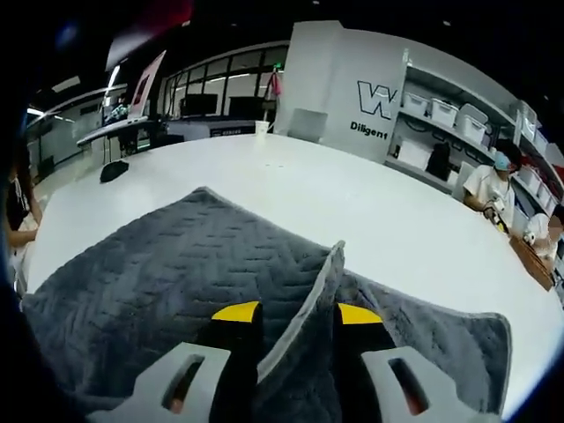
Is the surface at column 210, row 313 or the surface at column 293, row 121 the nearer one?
the surface at column 210, row 313

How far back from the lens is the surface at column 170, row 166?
0.373 m

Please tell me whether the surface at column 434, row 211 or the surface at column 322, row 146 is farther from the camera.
the surface at column 322, row 146

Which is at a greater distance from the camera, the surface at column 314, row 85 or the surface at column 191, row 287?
the surface at column 314, row 85

